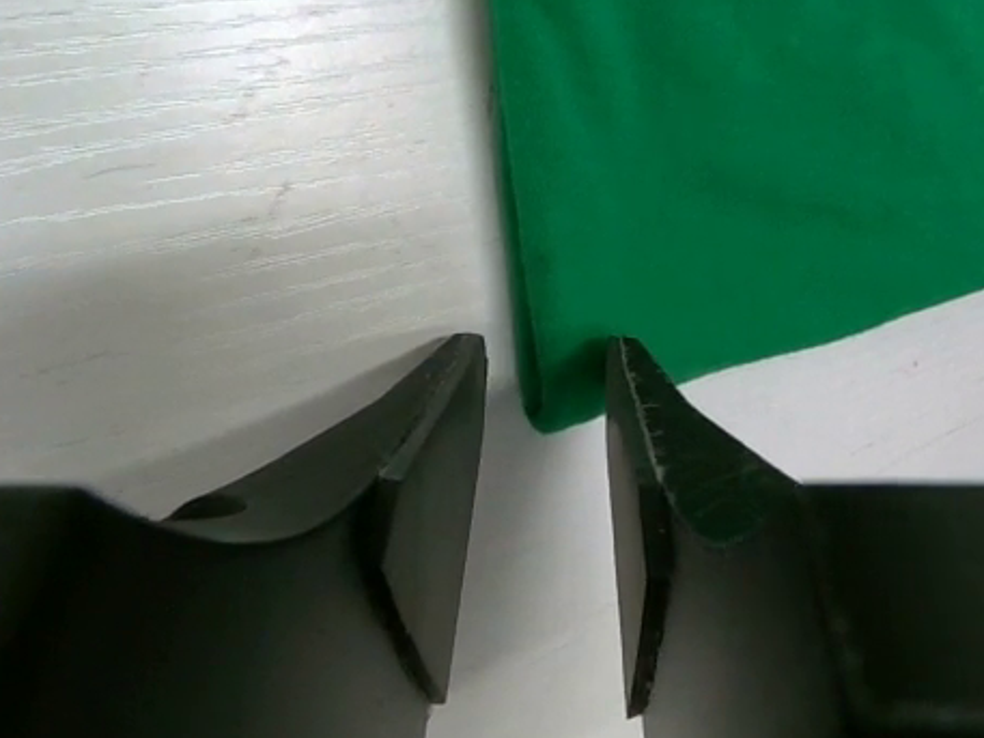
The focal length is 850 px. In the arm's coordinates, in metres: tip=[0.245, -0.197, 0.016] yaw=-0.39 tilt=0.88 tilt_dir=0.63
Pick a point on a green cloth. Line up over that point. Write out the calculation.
Green cloth: pixel (849, 3)
Spot straight below the gripper: (527, 348)
Offset right in the image ≈ 0.076 m
Offset up in the image ≈ 0.066 m
Image right, in the arm's axes = (cos(yaw), sin(yaw)) = (cos(-0.39), sin(-0.39)) = (0.925, -0.380)
Image up, in the arm's axes = (-sin(yaw), cos(yaw)) = (0.380, 0.925)
Move = offset right * image right + offset up * image up = 0.076 * (0.925, -0.380) + 0.066 * (0.380, 0.925) = (0.095, 0.032) m
Target = tip + move = (0.245, -0.197) + (0.095, 0.032) = (0.340, -0.165) m
Length of the move = sqrt(0.095^2 + 0.032^2) = 0.100 m
Lined up before moving (within 0.02 m)? 0.100 >= 0.02, so no
